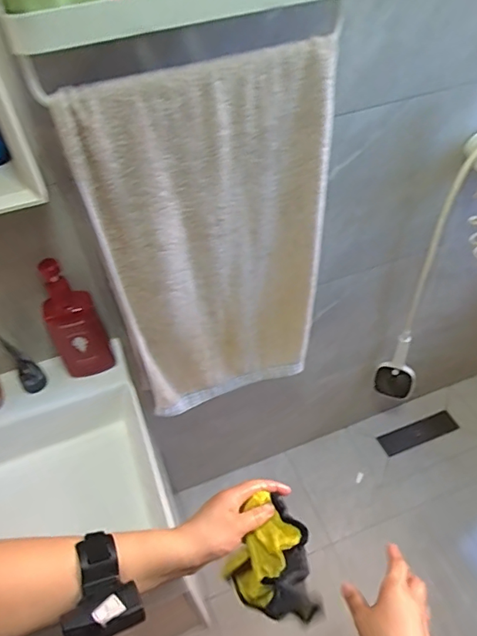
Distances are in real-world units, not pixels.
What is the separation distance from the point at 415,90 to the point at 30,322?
838 mm

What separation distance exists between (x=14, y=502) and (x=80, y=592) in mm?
587

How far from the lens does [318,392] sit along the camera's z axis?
1446mm

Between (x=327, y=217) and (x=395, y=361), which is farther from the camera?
(x=395, y=361)

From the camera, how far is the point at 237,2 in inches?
20.50

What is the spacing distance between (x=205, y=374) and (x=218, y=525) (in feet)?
1.61

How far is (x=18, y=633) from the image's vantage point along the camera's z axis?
0.41 metres

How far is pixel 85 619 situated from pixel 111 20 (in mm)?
574

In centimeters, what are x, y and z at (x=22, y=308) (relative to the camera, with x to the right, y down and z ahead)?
(-41.6, -1.8, 90.3)

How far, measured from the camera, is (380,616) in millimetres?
455

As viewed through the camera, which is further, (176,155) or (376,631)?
(176,155)

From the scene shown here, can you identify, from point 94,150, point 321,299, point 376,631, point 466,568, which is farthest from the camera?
point 466,568

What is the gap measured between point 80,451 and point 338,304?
69.5 cm

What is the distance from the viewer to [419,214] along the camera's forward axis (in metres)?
1.06

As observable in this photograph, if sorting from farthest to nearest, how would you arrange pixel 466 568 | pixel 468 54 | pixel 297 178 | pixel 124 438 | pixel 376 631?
pixel 466 568 → pixel 124 438 → pixel 468 54 → pixel 297 178 → pixel 376 631

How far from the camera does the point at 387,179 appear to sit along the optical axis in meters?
0.96

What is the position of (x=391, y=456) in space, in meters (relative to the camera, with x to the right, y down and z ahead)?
(0.536, 0.485, 1.642)

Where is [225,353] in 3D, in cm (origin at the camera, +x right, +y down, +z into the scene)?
(-2.8, 7.4, 97.9)

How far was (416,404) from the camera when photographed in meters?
1.77

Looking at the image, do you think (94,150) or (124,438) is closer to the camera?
(94,150)

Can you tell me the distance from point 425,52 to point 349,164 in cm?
21.4

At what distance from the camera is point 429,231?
1.10 m

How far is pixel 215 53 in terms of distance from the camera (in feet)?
1.89
